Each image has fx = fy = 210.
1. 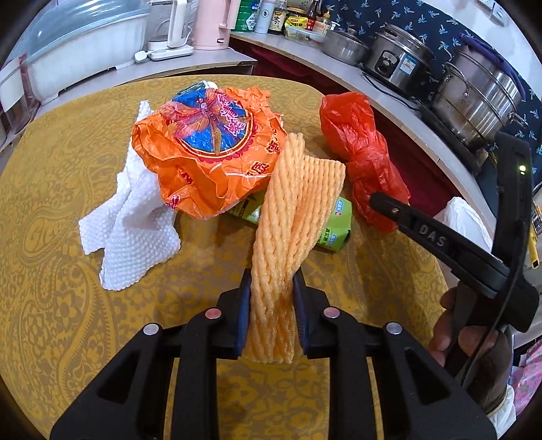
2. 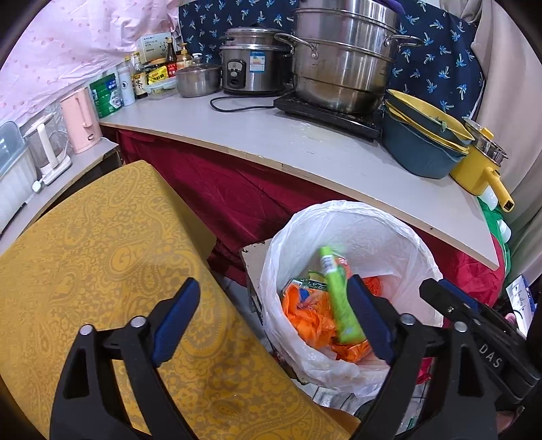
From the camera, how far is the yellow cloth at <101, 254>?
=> Estimated at 23.3 cm.
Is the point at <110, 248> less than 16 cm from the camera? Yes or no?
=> no
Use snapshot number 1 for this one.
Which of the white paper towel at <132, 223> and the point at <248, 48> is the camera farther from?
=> The farther one is the point at <248, 48>.
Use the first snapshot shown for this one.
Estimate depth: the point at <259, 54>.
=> The depth is 55.0 cm.
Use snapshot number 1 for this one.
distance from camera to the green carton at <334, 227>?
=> The camera is 16.0 cm from the green carton at <334, 227>.
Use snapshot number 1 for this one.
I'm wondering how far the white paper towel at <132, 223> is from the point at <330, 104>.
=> They're about 21.6 cm apart.
